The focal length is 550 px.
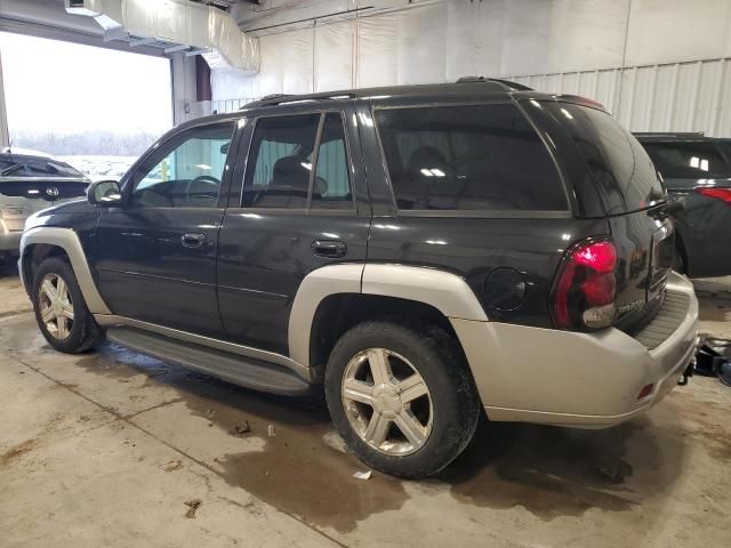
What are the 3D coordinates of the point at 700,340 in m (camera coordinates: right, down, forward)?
(2.30, 0.46, 3.77)

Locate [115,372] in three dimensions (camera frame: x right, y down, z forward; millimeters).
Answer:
(-1743, 690, 3840)

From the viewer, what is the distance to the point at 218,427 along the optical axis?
303cm

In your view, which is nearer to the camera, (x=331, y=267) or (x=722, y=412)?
(x=331, y=267)

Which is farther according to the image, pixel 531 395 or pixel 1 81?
pixel 1 81

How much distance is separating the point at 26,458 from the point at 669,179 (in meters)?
5.74

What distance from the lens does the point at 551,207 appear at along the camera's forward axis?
2.04 meters

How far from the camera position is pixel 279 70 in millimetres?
10070

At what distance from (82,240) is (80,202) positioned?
305 mm

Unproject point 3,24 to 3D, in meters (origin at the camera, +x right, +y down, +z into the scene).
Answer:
(-6.02, -4.16, 9.16)

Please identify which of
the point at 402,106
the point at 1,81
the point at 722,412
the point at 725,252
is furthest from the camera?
the point at 1,81

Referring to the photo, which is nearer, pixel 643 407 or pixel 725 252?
pixel 643 407

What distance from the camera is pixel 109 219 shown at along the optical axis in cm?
353

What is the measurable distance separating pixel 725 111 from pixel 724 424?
180 inches

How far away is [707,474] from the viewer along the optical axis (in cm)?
258

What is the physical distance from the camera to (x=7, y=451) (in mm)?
2752

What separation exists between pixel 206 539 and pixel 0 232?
19.0 ft

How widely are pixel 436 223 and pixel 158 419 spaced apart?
78.4 inches

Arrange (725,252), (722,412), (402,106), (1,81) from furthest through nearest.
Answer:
(1,81)
(725,252)
(722,412)
(402,106)

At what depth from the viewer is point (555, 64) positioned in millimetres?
7059

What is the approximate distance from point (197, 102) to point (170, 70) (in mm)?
824

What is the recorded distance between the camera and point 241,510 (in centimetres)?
228

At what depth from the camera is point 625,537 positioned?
6.97 ft
